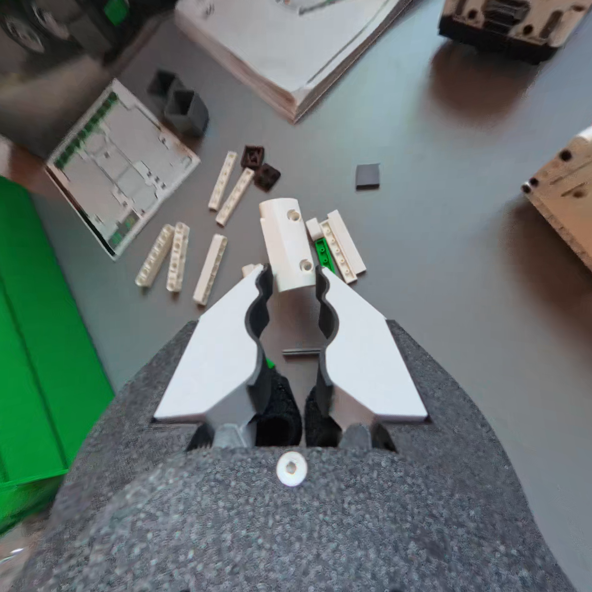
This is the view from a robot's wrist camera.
Operator: Which has more distance from the camera: the surface at x=444, y=180 or the surface at x=209, y=210?
Robot: The surface at x=209, y=210.
Operator: Looking at this photo, what's the depth of the surface at x=385, y=299? Say it as you would aloud.
Robot: Six inches.
Operator: Find the distance between the surface at x=444, y=180 and the surface at x=242, y=198. Say it as you would aloud.
Robot: Six inches.
Operator: Hey, which is nearer the camera, the surface at x=422, y=147 or the surface at x=35, y=151?
Robot: The surface at x=422, y=147.
Operator: Distance of the surface at x=124, y=256 from the lens? Say it as you would aloud.
Robot: Nine inches.
